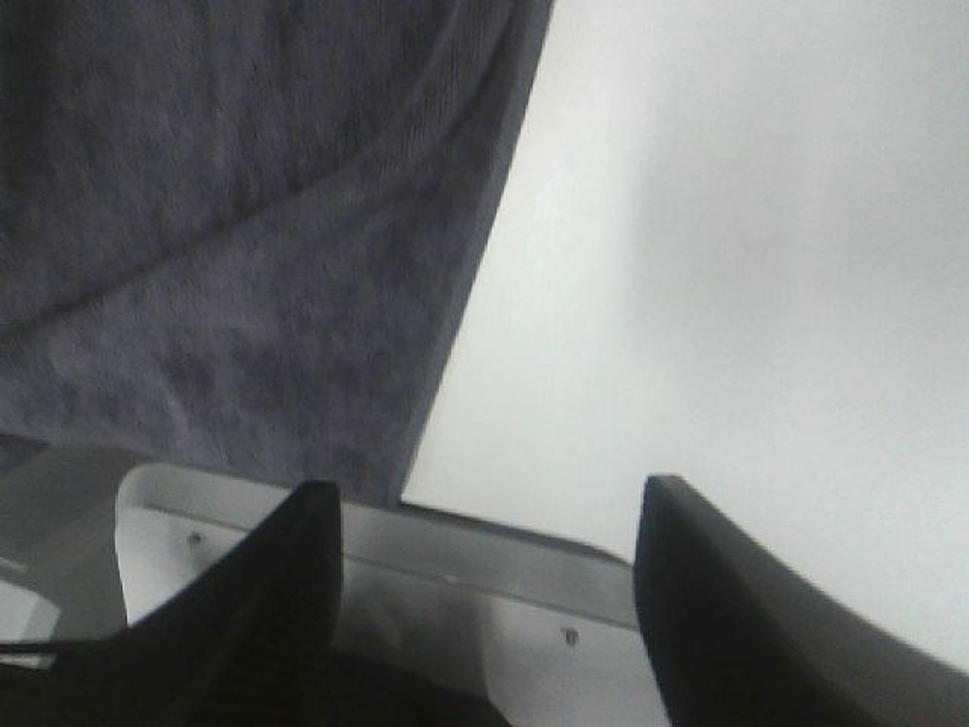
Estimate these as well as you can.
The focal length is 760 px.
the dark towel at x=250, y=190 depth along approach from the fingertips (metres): 0.146
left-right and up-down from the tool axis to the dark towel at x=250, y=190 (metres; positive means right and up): [-0.073, 0.029]
